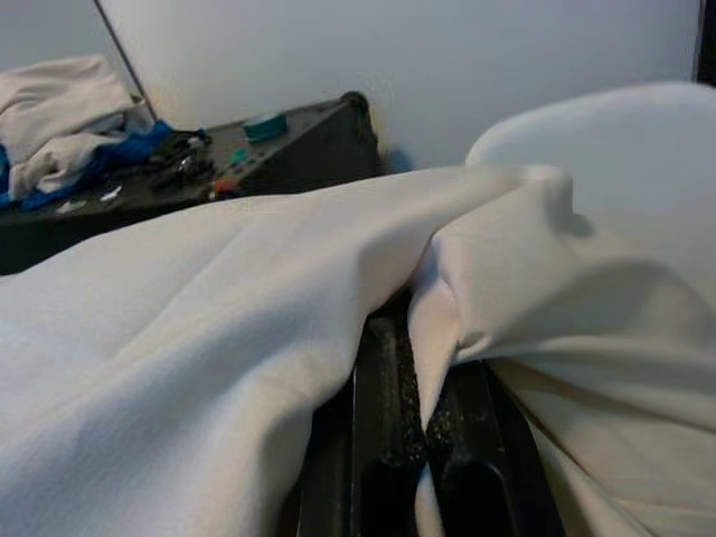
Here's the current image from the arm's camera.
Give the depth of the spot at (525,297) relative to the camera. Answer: 8 cm
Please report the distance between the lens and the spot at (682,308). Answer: 10 cm
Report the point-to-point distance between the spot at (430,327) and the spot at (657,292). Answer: 6 cm
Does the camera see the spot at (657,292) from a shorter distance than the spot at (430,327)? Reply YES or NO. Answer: NO
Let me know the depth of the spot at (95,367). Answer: 8 cm
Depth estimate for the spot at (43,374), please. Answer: 8 cm
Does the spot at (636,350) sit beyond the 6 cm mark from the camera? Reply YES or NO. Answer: YES
